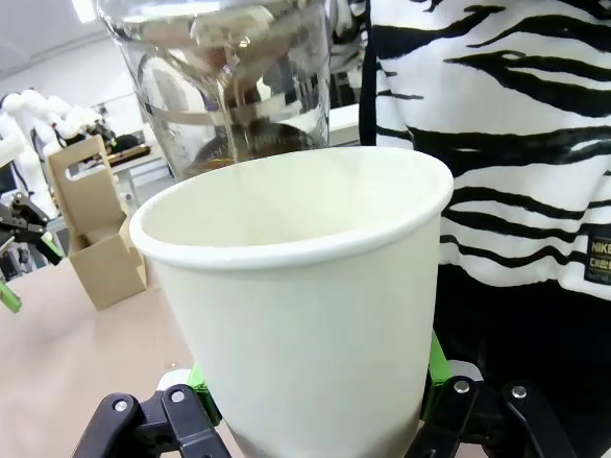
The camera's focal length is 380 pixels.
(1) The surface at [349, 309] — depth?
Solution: The camera sees the surface at [349, 309] at a depth of 64 millimeters.
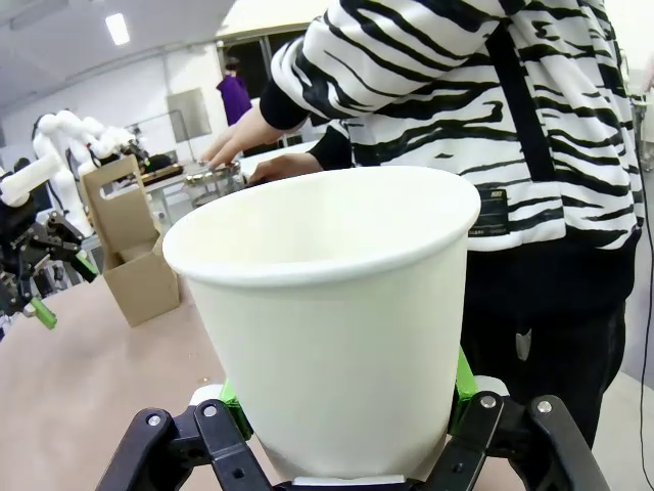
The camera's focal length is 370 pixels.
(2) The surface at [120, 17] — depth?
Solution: The camera sees the surface at [120, 17] at a depth of 3073 millimeters.
